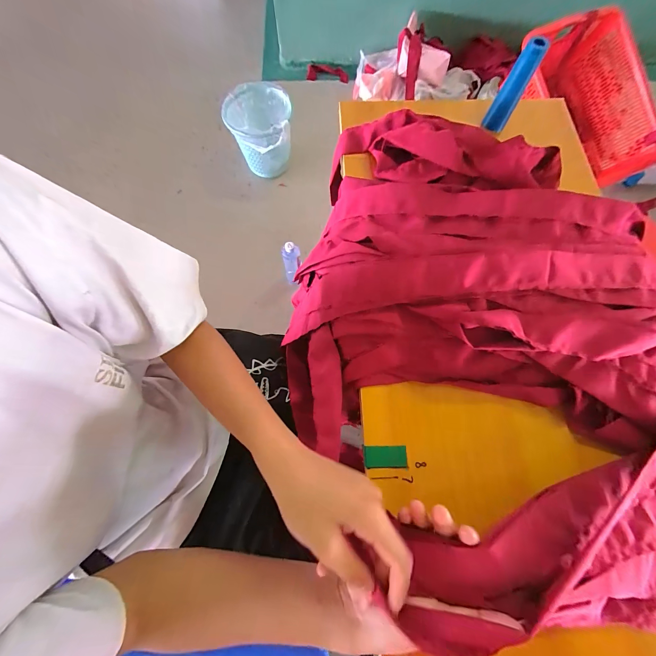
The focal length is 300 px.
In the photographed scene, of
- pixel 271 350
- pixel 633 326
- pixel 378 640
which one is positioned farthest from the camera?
pixel 271 350

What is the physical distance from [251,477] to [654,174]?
192.6 cm

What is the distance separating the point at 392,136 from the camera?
43.4 cm

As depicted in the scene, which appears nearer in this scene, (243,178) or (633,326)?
(633,326)

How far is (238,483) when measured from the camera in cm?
45.7

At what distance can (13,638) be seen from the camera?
0.223 meters

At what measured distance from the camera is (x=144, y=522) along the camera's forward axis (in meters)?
0.426

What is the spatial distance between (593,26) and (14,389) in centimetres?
195.0

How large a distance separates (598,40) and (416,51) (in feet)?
2.279

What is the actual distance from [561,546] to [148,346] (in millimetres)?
437

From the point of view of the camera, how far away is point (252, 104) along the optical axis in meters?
1.189

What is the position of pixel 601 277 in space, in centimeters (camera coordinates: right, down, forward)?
(32.2, -6.0, 34.9)

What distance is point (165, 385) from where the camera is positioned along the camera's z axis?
1.452ft

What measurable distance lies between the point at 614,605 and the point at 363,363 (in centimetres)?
33.8

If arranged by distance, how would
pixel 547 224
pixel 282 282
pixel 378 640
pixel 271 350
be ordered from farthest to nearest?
pixel 282 282 → pixel 271 350 → pixel 547 224 → pixel 378 640

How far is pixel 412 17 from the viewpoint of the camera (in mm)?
1241

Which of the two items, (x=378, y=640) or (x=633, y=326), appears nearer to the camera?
(x=378, y=640)

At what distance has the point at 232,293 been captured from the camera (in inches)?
46.25

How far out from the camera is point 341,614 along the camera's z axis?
0.271 m

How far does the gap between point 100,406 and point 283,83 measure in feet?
5.702

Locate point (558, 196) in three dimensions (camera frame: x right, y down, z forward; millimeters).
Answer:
(285, -163, 366)

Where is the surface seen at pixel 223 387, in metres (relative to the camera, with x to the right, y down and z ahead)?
(-0.106, 0.061, 0.300)

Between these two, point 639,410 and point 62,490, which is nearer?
point 62,490
